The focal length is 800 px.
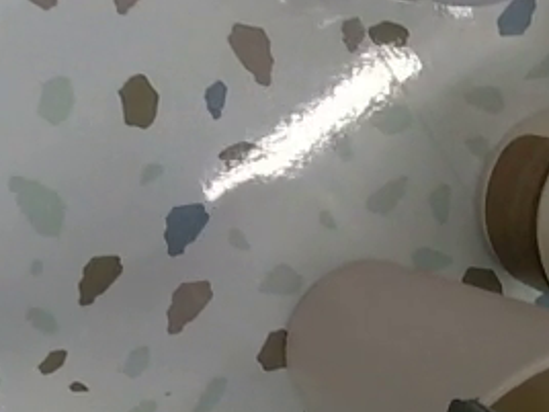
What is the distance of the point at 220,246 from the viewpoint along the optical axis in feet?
0.871

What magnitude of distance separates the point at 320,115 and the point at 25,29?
95 millimetres

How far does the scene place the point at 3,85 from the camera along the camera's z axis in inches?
9.46

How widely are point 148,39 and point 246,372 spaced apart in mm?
115

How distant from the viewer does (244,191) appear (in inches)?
10.43

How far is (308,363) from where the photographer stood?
24.8cm

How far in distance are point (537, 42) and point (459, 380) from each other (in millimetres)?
159

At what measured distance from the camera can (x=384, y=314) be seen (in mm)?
219

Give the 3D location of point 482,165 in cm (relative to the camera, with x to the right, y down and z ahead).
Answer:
(7.3, -1.4, 28.6)

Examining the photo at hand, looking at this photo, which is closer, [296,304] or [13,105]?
[13,105]

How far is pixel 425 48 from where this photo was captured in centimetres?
27.3

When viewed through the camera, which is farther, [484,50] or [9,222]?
[484,50]

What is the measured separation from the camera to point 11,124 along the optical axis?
0.242m

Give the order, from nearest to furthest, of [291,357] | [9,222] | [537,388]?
[537,388]
[9,222]
[291,357]

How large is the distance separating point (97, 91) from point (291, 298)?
3.71 inches

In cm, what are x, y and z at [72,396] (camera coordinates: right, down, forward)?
(-6.7, 6.4, 26.1)

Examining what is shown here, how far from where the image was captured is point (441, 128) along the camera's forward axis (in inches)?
11.00

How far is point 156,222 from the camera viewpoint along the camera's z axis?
10.19 inches

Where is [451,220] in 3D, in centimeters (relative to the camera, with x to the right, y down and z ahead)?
(6.3, 0.6, 28.6)

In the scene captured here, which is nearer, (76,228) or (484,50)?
(76,228)

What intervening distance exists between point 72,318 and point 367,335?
0.100 m

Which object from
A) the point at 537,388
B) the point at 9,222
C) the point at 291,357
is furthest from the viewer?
the point at 291,357
